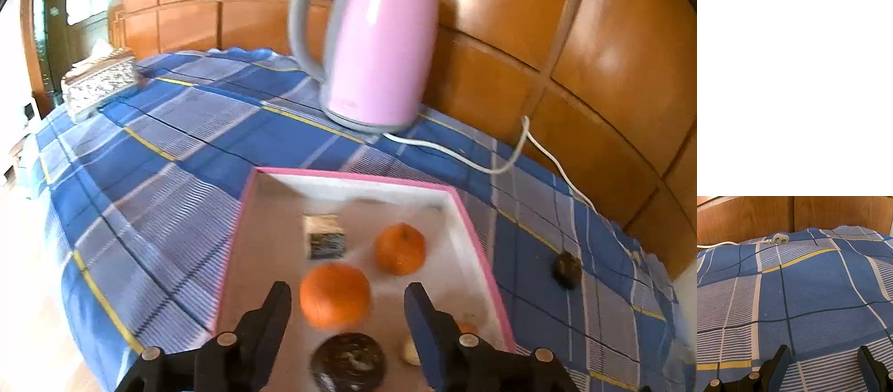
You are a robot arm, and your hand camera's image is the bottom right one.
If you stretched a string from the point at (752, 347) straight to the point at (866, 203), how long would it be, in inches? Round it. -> roughly 20 in
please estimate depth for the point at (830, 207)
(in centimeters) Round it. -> roughly 38 cm
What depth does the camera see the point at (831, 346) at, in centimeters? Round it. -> roughly 12 cm
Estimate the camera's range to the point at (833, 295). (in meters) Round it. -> roughly 0.17 m
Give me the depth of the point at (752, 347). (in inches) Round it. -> roughly 5 in
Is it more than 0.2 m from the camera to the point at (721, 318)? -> no
